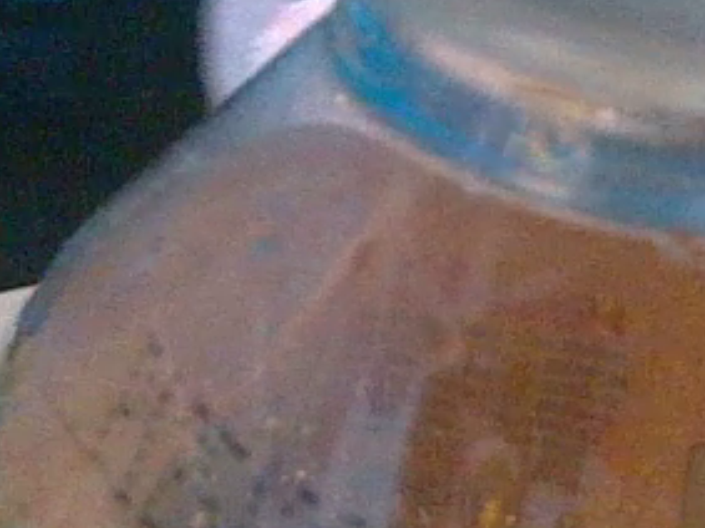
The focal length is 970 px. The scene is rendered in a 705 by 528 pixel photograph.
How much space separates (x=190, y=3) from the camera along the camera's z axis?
618 mm

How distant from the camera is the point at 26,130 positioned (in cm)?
60.0

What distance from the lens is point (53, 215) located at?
654mm

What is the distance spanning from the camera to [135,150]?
26.12 inches

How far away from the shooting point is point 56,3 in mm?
561

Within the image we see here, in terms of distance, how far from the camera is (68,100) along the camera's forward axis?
1.989ft
